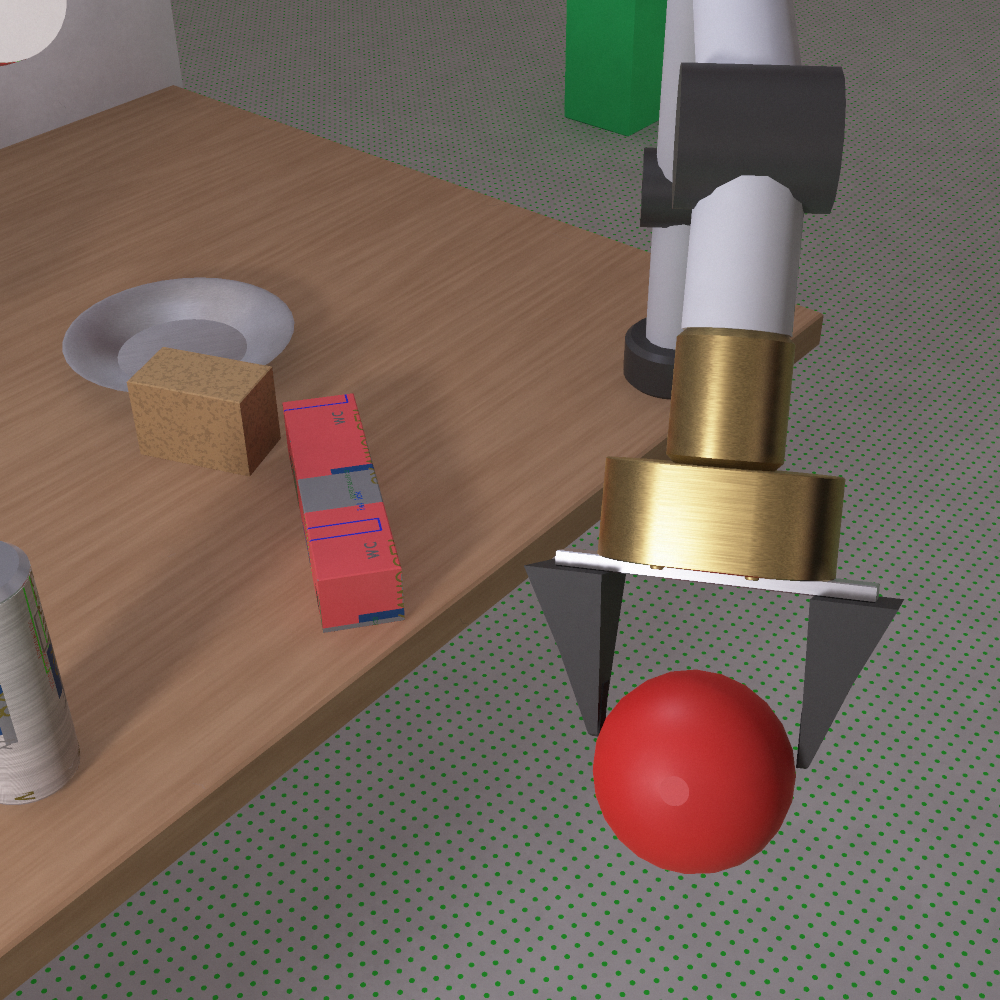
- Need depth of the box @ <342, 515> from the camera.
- roughly 82.7 cm
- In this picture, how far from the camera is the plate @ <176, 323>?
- roughly 107.9 cm
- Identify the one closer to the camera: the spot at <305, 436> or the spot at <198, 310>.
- the spot at <305, 436>
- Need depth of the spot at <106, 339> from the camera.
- roughly 105.0 cm
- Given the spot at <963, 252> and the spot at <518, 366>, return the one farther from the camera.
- the spot at <963, 252>
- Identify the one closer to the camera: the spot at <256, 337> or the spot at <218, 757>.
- the spot at <218, 757>
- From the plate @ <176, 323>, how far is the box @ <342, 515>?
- roughly 32.9 cm
